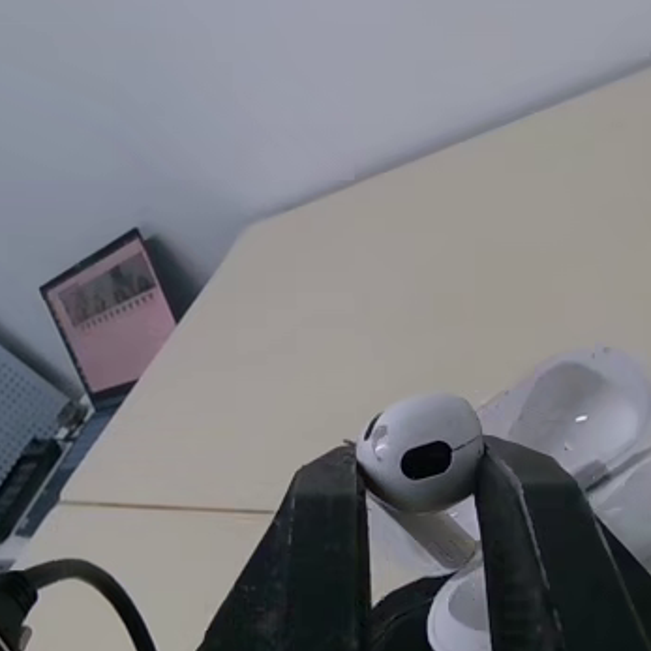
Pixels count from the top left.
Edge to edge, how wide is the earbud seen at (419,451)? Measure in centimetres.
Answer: Maybe 1.6cm.
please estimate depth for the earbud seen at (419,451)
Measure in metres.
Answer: 0.094m from the camera.
